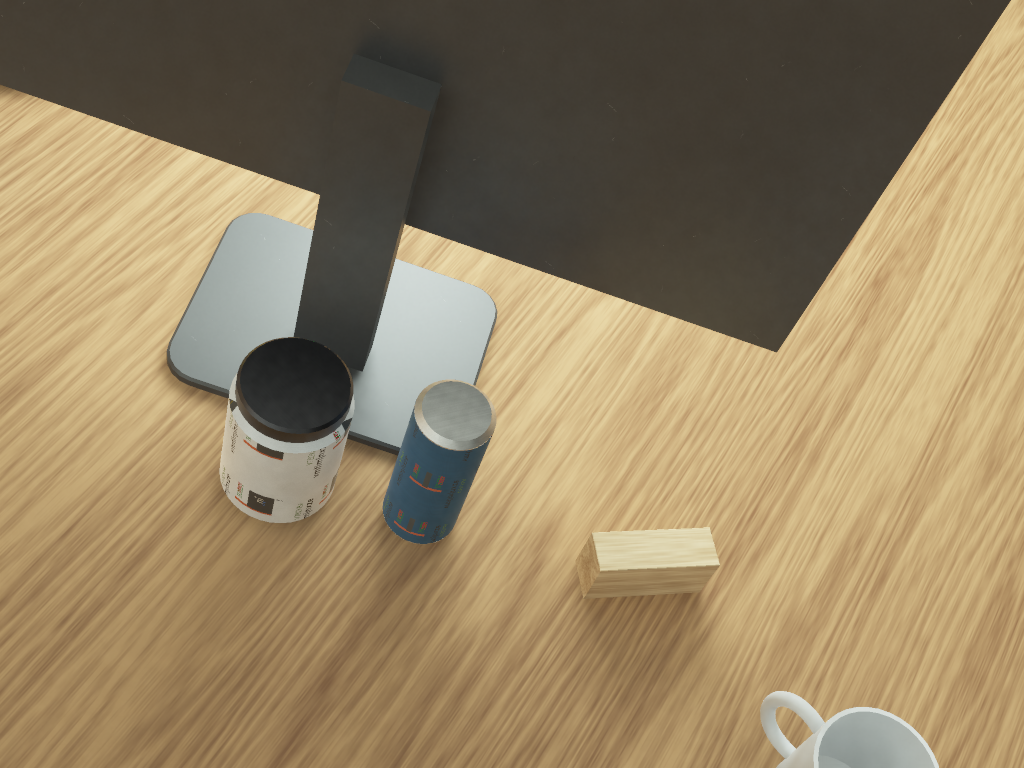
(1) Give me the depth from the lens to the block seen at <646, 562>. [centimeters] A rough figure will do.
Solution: Around 97 cm.
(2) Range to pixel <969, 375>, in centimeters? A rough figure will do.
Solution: Around 120 cm.
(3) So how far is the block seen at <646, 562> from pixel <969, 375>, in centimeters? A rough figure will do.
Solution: Around 40 cm.
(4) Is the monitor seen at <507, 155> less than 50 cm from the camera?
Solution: No.
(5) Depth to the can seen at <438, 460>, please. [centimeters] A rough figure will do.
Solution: Around 89 cm.
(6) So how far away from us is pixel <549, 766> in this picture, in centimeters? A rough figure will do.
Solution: Around 92 cm.
